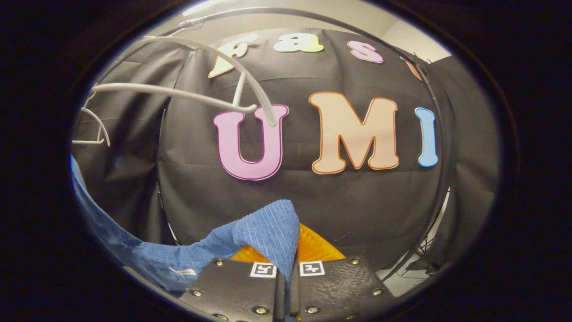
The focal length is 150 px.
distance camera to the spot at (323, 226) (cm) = 45.0
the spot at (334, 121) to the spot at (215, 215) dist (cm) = 57.9
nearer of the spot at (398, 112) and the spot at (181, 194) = spot at (398, 112)
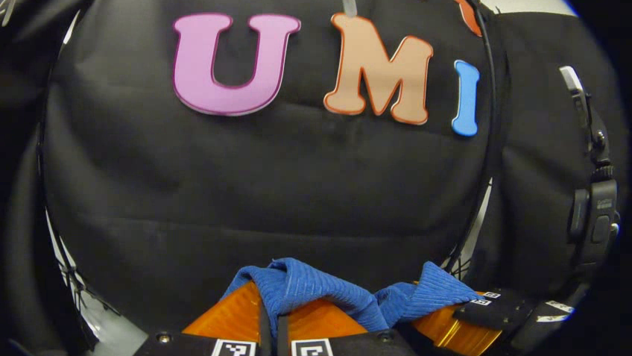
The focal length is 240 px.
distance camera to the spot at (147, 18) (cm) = 32.6
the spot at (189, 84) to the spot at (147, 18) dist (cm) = 24.8
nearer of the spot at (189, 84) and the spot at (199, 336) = spot at (199, 336)
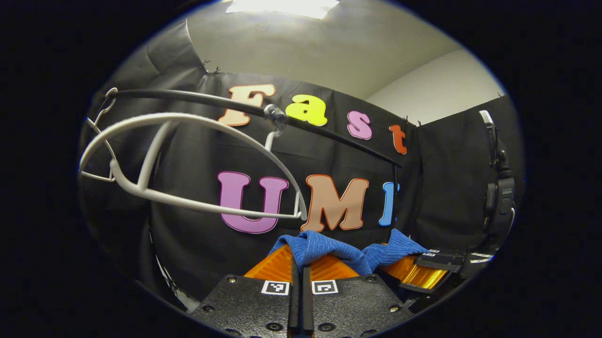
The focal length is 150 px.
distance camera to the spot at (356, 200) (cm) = 67.4
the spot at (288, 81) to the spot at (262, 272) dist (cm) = 103.7
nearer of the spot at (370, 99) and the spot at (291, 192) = spot at (291, 192)
